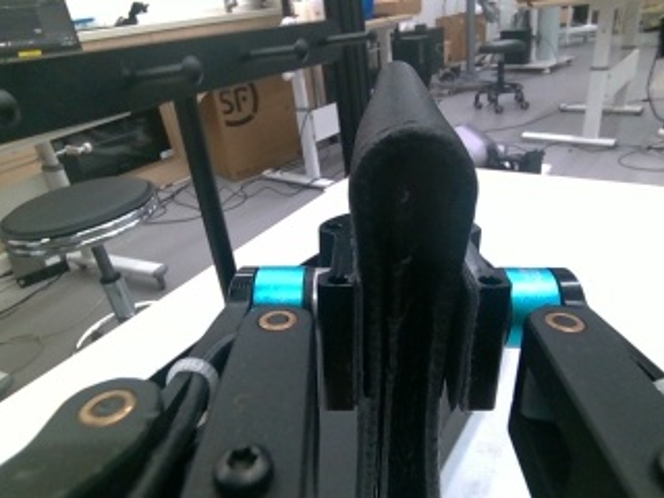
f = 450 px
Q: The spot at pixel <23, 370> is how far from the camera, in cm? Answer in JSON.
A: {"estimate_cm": 138.2}
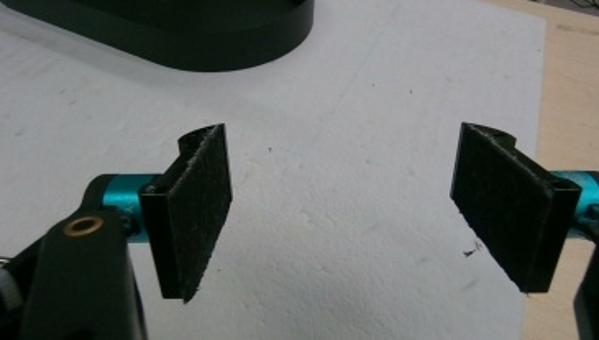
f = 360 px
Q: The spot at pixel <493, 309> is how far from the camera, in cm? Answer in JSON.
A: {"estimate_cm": 14.7}
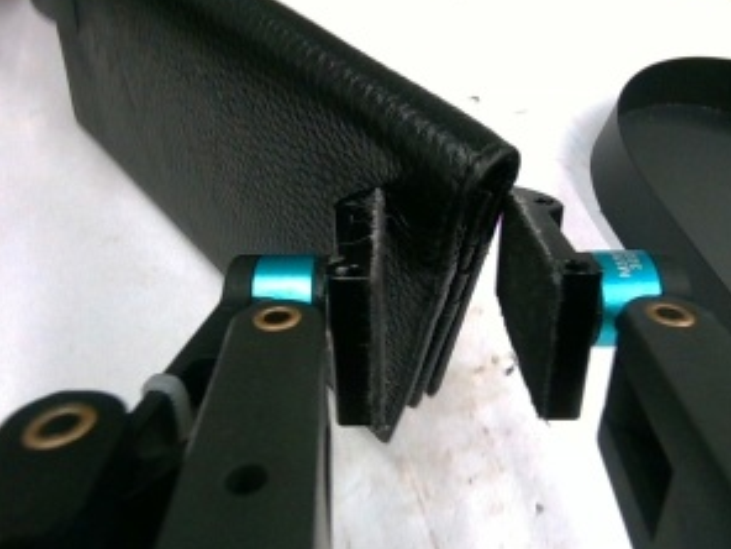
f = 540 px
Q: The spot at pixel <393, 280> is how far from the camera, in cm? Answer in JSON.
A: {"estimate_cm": 11.4}
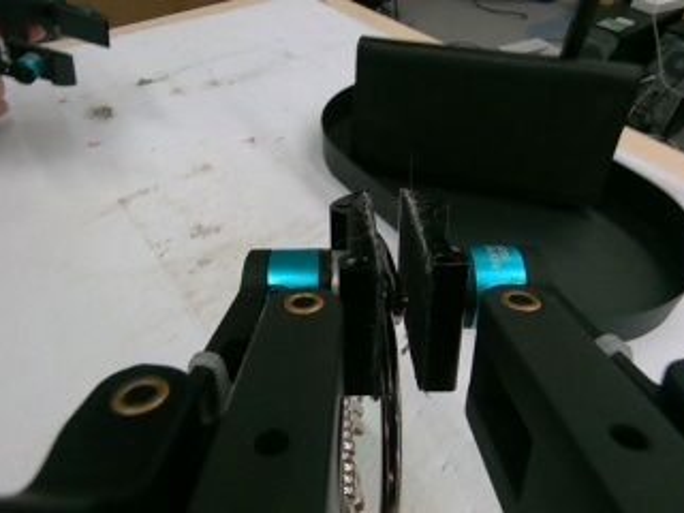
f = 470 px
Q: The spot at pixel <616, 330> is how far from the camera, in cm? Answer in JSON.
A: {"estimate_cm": 24.7}
